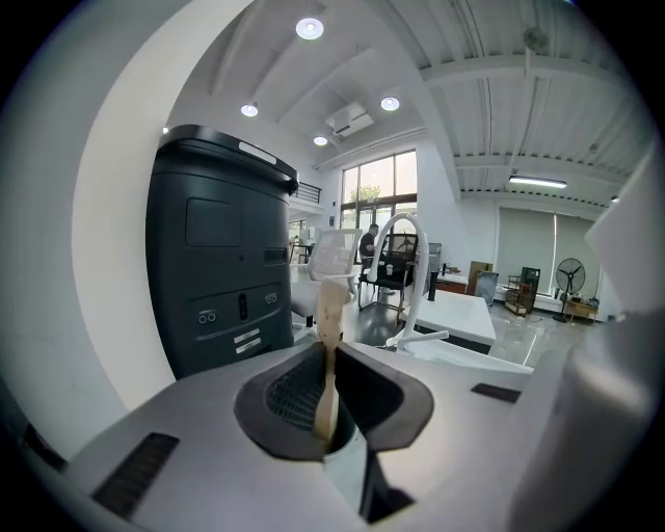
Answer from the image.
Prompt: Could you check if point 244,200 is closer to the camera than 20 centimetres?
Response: No

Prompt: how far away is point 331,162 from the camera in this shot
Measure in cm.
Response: About 585.8 centimetres from the camera.

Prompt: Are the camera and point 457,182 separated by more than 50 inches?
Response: Yes

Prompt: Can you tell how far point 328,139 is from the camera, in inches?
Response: About 198.3 inches.

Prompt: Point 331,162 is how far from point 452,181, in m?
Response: Estimated: 4.857 metres.

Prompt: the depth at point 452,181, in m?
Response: Roughly 2.541 metres from the viewpoint.

